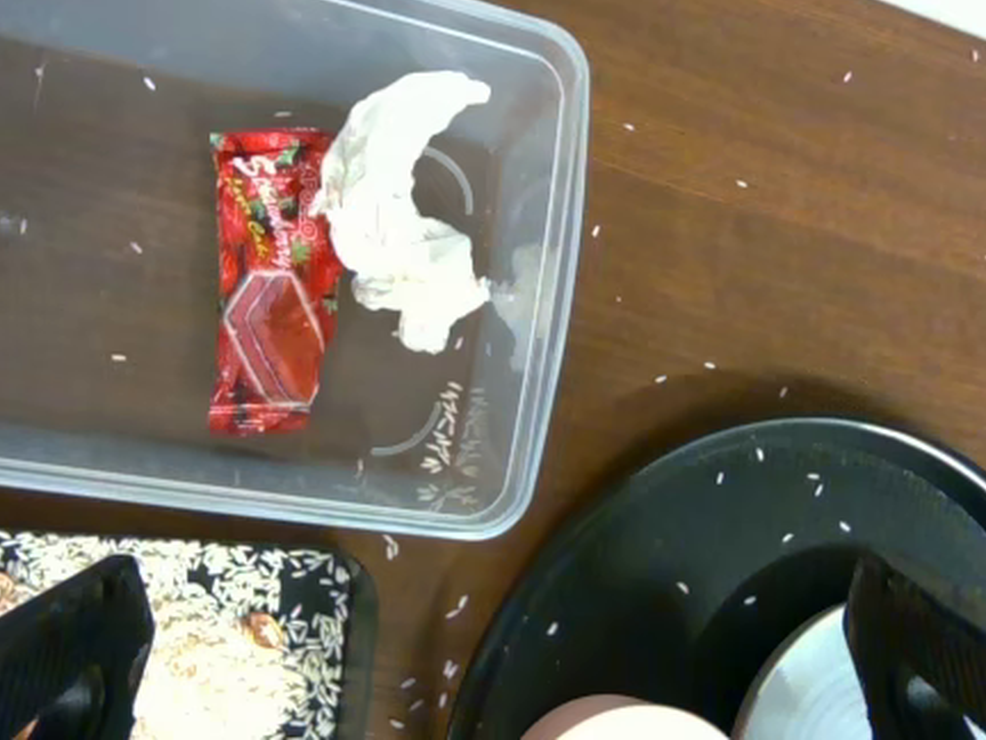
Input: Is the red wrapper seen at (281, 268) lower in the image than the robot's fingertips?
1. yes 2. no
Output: 2. no
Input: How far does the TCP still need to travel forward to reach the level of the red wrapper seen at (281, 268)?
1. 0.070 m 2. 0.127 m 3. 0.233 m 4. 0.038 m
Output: 3. 0.233 m
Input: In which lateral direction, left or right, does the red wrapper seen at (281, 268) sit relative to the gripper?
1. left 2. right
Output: 1. left
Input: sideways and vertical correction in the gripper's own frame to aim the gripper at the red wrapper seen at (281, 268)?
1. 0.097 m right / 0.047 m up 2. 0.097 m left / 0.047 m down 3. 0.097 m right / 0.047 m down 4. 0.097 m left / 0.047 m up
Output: 2. 0.097 m left / 0.047 m down
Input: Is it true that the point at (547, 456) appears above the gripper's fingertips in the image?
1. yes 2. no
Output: 1. yes
